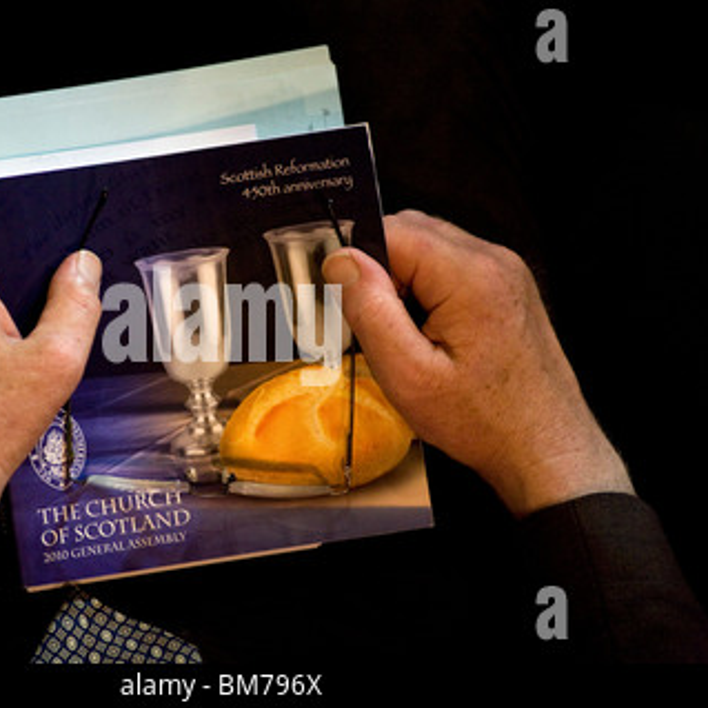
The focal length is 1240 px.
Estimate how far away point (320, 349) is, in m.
0.623
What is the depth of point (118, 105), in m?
0.644
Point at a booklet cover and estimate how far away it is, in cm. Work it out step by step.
Pixel: (203, 358)
Edges: (176, 154), (229, 558)
Apparent size = √((229 − 176)² + (558 − 154)²) = 407 px
Physical size ≈ 20.5 cm
Depth = focal length × physical size / apparent size = 1240 × 20.5 / 407 = 62.5 cm
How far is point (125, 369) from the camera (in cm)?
62.7
